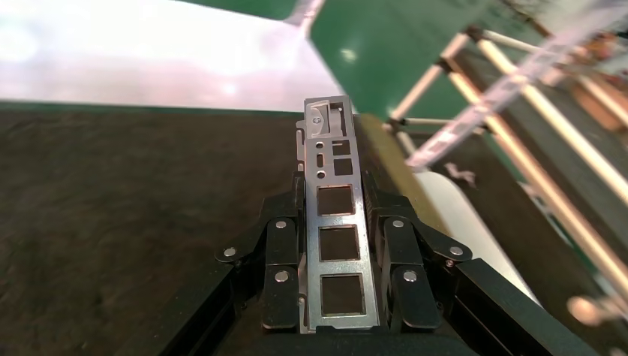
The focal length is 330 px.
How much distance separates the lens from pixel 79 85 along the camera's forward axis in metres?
0.402

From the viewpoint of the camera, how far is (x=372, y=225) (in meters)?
0.131

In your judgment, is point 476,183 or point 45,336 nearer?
point 45,336

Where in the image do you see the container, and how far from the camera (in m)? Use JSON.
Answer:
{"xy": [160, 61], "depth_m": 0.496}

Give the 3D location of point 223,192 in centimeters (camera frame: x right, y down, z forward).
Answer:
(-8.3, 1.4, 30.1)

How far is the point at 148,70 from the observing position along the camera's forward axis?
47.5 centimetres

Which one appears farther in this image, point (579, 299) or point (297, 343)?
point (579, 299)

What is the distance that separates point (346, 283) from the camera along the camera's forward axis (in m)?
0.127

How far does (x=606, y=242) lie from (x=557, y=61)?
0.540m

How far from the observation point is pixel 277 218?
12.4 cm

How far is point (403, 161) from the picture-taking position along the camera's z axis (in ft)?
1.419

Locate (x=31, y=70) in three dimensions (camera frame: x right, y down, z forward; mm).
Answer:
(-330, -126, 379)

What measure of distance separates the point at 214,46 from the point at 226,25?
72 mm

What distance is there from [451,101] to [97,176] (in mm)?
1646

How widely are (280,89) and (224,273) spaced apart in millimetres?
559

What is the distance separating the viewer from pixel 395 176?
1.339ft

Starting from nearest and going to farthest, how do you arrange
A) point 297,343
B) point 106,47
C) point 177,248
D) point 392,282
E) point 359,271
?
point 297,343 < point 392,282 < point 359,271 < point 177,248 < point 106,47

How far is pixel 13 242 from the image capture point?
210mm
